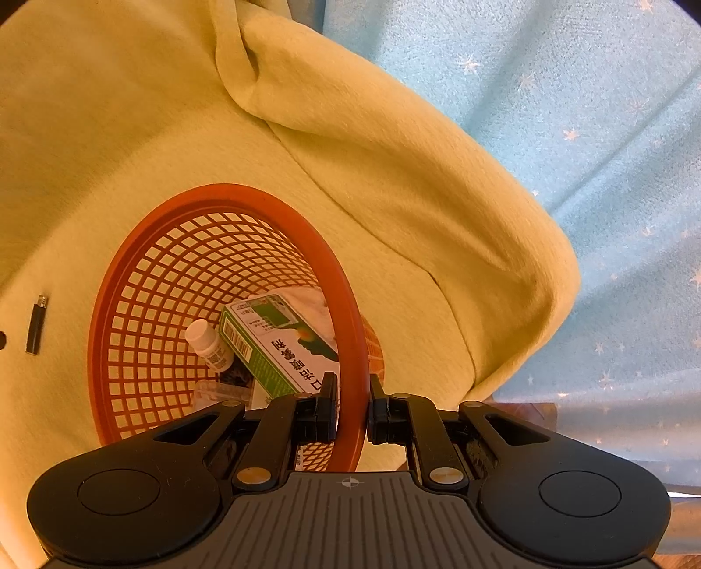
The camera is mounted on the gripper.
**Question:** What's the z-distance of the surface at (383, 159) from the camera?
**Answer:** 31.1 cm from the camera.

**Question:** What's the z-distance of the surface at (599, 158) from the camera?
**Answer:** 27.6 cm from the camera.

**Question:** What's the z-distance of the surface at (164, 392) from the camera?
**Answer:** 18.2 cm from the camera.

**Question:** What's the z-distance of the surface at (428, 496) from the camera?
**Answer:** 5.0 cm from the camera.

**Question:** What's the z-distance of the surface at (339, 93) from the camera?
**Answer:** 28.4 cm from the camera.

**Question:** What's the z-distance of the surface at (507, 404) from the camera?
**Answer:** 82.0 cm from the camera.

